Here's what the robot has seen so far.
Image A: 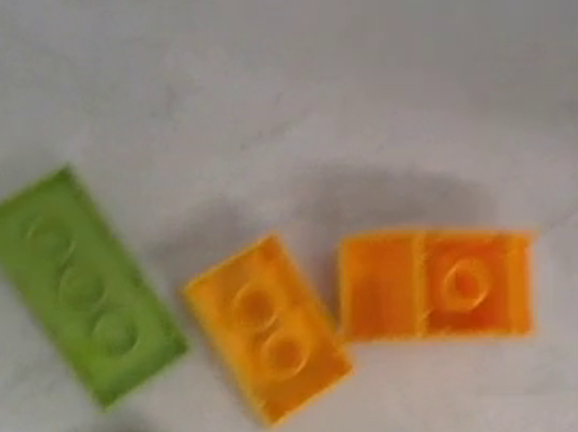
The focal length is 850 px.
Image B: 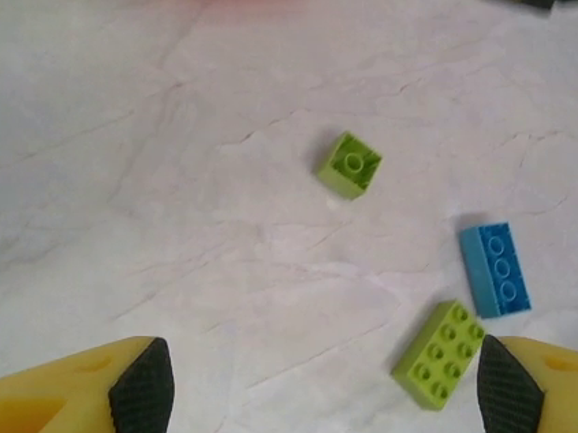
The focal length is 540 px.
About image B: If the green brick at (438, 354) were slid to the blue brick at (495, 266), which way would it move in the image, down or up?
up
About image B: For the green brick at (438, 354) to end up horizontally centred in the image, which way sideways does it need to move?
left
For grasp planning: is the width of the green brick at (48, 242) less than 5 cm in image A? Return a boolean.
true
